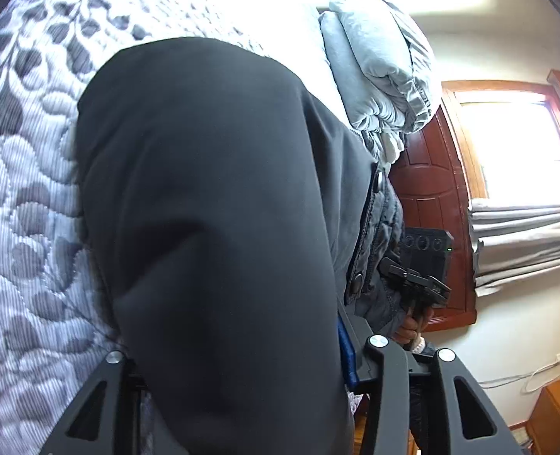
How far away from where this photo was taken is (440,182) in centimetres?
117.8

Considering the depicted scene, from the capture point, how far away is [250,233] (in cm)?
7.3

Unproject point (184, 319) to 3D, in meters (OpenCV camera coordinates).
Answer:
(-0.029, 0.028, 0.064)

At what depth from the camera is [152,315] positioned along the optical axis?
2.62 inches

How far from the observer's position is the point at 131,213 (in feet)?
0.229

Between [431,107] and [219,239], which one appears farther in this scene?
[431,107]

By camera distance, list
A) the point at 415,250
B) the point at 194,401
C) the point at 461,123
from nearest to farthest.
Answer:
the point at 194,401 < the point at 415,250 < the point at 461,123

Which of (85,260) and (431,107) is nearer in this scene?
(85,260)

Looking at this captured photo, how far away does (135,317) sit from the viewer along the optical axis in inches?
2.69

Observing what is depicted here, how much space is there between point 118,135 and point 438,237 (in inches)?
15.29

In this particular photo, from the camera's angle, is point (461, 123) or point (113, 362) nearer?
point (113, 362)

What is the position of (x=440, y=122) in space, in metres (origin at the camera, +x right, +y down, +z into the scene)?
(1.073, -0.712, 1.205)

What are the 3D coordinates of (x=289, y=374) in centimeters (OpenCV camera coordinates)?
(0.3, 4.8, 6.8)

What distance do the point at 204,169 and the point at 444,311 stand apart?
4.944ft

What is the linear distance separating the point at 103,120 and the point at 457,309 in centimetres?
159.6

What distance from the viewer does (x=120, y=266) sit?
0.240 feet

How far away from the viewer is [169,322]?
2.56 inches

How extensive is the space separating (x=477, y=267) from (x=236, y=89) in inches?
59.50

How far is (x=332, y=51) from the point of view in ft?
2.376

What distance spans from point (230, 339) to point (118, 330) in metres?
0.070

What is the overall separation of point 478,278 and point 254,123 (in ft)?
5.046

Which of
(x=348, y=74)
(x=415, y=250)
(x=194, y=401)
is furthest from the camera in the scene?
(x=348, y=74)

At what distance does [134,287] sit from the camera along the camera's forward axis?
0.236ft
